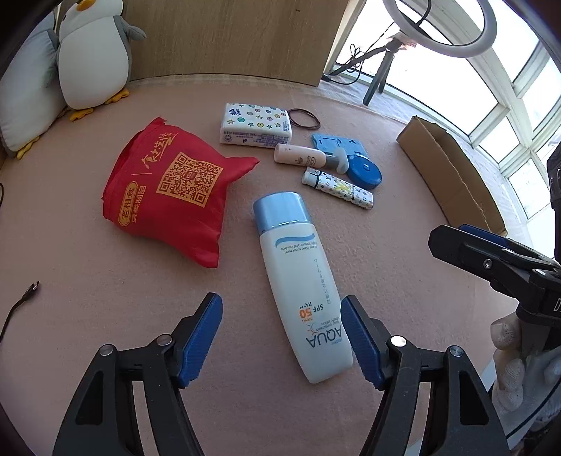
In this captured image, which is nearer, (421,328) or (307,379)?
(307,379)

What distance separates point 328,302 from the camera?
0.139 m

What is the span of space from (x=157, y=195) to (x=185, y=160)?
33 mm

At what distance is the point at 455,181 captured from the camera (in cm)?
24.4

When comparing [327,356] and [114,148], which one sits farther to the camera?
[114,148]

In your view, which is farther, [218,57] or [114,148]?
[218,57]

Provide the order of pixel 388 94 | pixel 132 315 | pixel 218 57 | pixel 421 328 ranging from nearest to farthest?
pixel 132 315, pixel 421 328, pixel 218 57, pixel 388 94

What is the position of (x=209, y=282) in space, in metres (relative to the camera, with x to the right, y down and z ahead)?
(-0.052, 0.040, 0.149)

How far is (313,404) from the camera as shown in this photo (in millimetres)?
121

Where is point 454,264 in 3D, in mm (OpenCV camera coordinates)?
(95, 18, 89)

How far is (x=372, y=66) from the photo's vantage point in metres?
0.458

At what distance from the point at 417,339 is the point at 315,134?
26.9cm

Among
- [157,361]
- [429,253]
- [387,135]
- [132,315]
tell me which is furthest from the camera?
[387,135]

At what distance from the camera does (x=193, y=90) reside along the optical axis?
0.263 m

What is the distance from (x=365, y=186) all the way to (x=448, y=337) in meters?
0.214

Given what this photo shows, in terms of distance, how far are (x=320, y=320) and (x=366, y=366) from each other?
67mm

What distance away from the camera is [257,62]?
30.7cm

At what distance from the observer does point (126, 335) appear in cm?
11.2

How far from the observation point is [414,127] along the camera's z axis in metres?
0.291

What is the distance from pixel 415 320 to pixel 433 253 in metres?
0.122

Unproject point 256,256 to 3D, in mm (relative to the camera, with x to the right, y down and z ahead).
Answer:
(-19, 22, 168)

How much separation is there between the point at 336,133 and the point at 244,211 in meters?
0.193

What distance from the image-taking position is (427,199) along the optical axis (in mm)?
281
